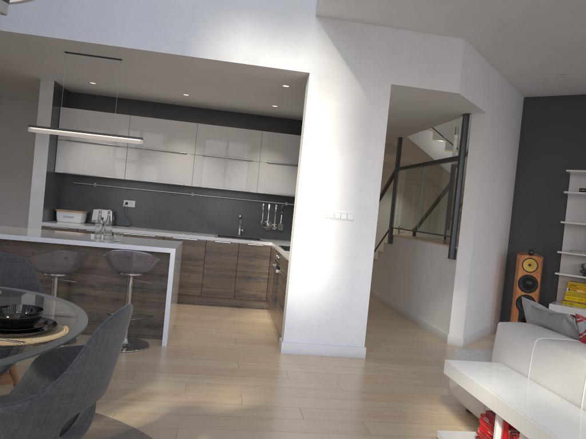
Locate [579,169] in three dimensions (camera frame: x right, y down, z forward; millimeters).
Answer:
(3432, -600, 6081)

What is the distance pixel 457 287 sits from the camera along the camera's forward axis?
5463 mm

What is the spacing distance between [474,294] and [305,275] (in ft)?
7.15

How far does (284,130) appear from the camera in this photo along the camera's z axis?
6867mm

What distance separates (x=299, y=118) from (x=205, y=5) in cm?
259

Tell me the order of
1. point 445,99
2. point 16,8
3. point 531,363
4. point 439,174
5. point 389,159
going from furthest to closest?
point 389,159
point 439,174
point 445,99
point 16,8
point 531,363

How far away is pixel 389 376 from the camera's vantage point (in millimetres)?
4160

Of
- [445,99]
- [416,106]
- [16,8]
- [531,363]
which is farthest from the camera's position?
[416,106]

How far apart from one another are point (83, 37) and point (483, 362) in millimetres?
3897

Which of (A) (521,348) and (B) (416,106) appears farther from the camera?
(B) (416,106)

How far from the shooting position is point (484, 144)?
541 centimetres

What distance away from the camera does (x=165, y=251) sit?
436cm

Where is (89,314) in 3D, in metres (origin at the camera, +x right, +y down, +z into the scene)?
(-1.80, 0.84, 4.48)

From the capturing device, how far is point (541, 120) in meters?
6.36

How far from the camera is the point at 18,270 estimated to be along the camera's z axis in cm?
274

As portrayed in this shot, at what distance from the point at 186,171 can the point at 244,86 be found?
1.62 meters

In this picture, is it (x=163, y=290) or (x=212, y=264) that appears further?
(x=212, y=264)

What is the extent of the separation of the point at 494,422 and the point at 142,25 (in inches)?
154

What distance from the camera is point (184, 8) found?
14.1 feet

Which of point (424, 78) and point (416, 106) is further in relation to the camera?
point (416, 106)

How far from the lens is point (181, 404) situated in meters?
3.18

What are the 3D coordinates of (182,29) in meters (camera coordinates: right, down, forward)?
(-0.94, -1.62, 4.31)

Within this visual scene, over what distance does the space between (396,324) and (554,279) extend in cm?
200
